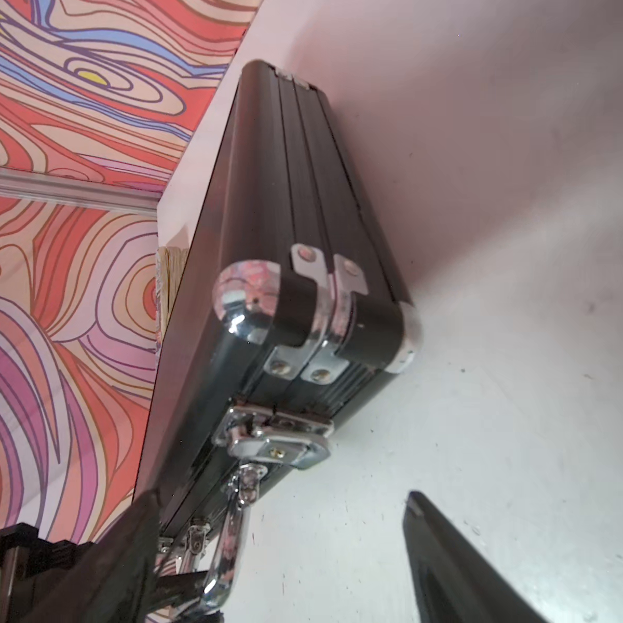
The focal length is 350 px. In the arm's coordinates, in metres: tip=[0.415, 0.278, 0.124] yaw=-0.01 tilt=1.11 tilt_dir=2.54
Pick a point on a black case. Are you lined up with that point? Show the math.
Black case: at (292, 334)
Where the gripper would land if lowered straight down: (503, 446)
Error right in the image ≈ 0.004 m
Error up in the image ≈ 0.044 m
Image right, in the arm's axes = (cos(yaw), sin(yaw)) = (cos(-0.01), sin(-0.01)) = (1.000, -0.010)
Image up, in the arm's axes = (-sin(yaw), cos(yaw)) = (0.010, 1.000)
Move = error right × image right + error up × image up = 0.004 × (1.000, -0.010) + 0.044 × (0.010, 1.000) = (0.004, 0.044) m
Goal = tip + move = (0.415, 0.278) + (0.004, 0.044) = (0.419, 0.322) m
Distance to move = √(0.004² + 0.044²) = 0.044 m
Lined up (within 0.02 m)? 0.044 ≥ 0.02, so no
